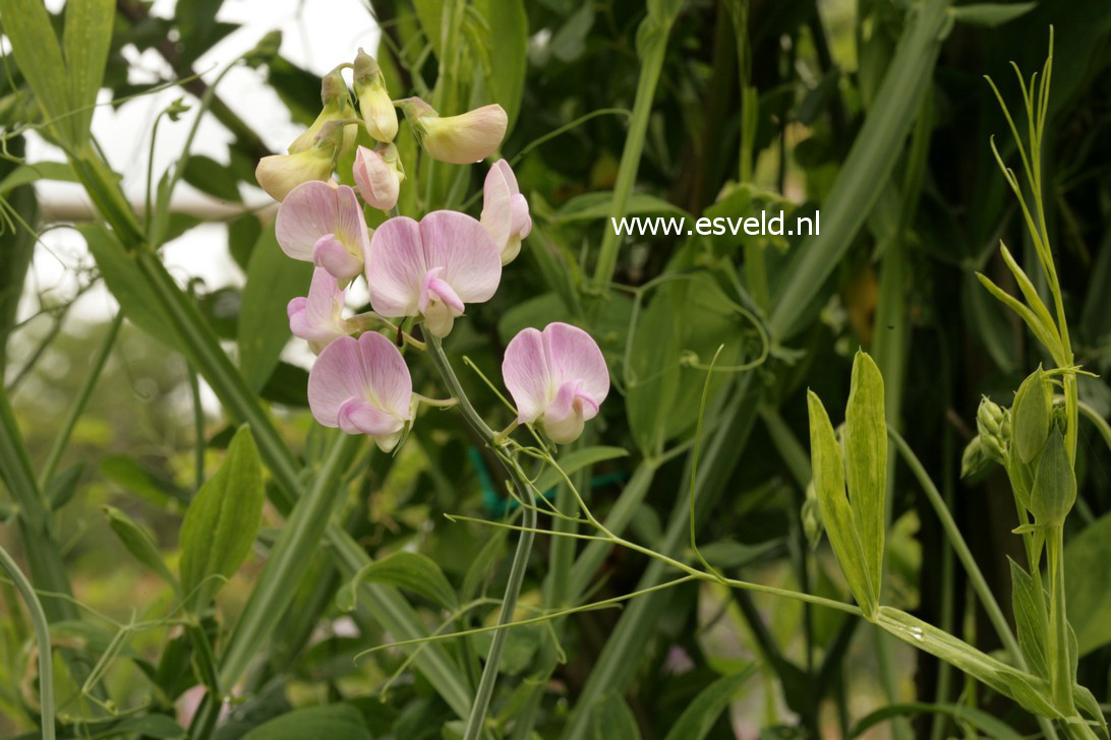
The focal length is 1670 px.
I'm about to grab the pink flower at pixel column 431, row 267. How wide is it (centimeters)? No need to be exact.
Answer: The estimated width of the pink flower at pixel column 431, row 267 is 2 centimeters.
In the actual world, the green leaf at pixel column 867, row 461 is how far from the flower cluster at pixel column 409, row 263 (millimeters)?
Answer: The vector from the green leaf at pixel column 867, row 461 to the flower cluster at pixel column 409, row 263 has a length of 91 millimeters.
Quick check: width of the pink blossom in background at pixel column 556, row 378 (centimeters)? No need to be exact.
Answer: The pink blossom in background at pixel column 556, row 378 measures 2 centimeters across.
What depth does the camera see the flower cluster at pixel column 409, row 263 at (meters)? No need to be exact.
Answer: In camera coordinates, the flower cluster at pixel column 409, row 263 has a depth of 0.29 meters.
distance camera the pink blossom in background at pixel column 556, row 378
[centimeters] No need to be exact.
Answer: From the viewpoint of this photo, the pink blossom in background at pixel column 556, row 378 is 30 centimeters away.
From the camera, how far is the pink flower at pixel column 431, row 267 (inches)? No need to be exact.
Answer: The pink flower at pixel column 431, row 267 has a depth from the camera of 12 inches.
